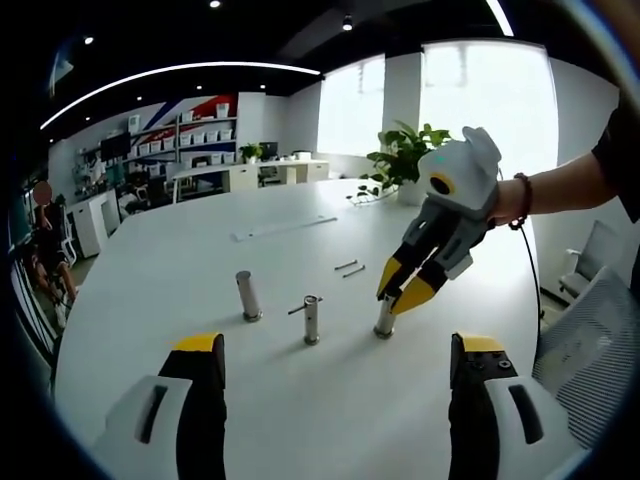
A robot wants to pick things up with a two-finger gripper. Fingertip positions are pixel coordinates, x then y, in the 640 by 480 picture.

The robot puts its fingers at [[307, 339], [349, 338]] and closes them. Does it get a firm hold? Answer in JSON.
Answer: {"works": false, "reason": "misses"}

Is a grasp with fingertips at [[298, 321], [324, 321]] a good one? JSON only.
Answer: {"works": true}

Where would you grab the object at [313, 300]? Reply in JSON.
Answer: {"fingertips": [[298, 323], [324, 317]]}

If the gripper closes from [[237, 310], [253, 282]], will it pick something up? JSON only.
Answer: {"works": true}

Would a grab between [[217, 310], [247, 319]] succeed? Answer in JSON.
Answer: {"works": false, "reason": "misses"}

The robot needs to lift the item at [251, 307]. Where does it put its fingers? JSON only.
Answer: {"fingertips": [[233, 293], [262, 298]]}

